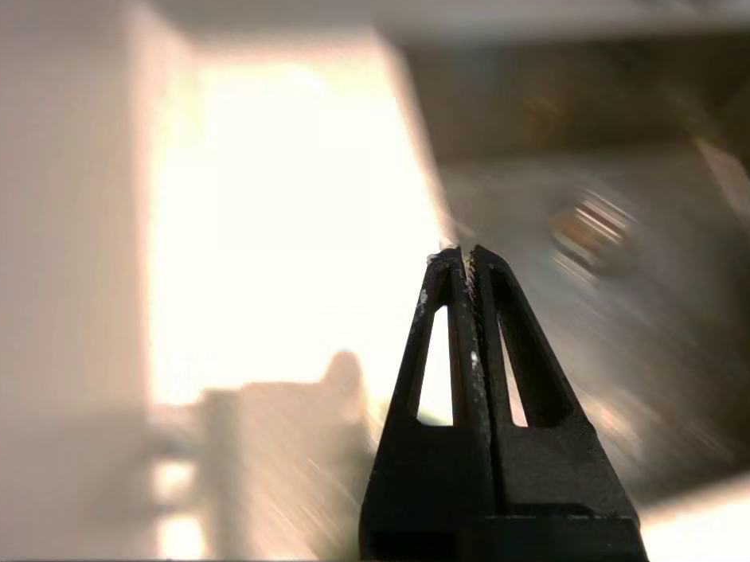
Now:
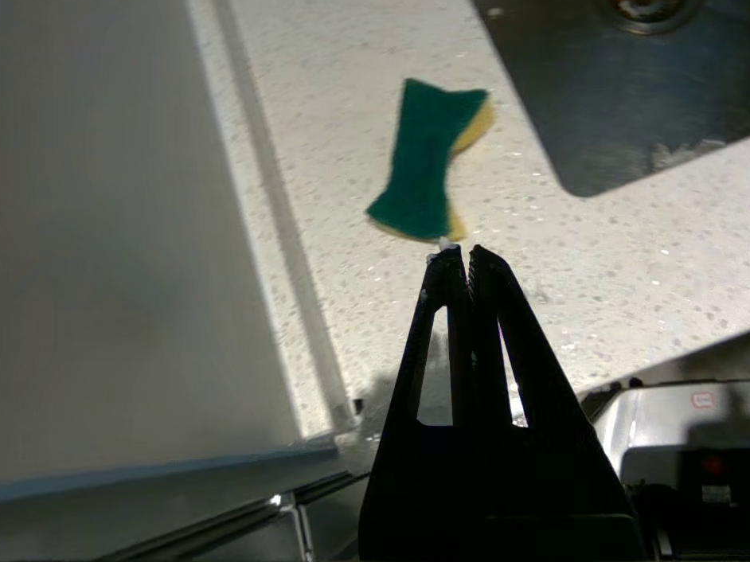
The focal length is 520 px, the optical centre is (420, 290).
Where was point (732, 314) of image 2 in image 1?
out of view
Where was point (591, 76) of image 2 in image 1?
[538, 311]
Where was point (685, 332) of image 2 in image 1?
out of view
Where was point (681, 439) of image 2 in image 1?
out of view
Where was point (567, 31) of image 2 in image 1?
[519, 259]
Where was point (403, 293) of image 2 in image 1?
out of view
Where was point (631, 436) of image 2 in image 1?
out of view
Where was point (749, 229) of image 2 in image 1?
out of view
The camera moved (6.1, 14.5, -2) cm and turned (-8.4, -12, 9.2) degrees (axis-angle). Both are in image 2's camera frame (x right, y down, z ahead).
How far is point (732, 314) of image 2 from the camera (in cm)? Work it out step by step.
Match in image 1: out of view, so can't triangulate
Depth by eye ≈ 26.5 cm
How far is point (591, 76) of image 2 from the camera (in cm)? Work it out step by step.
Match in image 1: (538, 311)
Lens distortion: small
With the camera's turn undone = (538, 311) rotated by (8.4, 12, -9.2) degrees = (657, 203)
Disparity in y = 203 - 76 = 127 px
Pixels from centre = 203 - 290 = -87 px
Depth = (focal length · move down - pixels from centre · move ahead) / disparity = (520 · 14.5 - (-87) · (-2)) / 127 = (7540 - 174) / 127 = 7366 / 127 = 58.0 cm
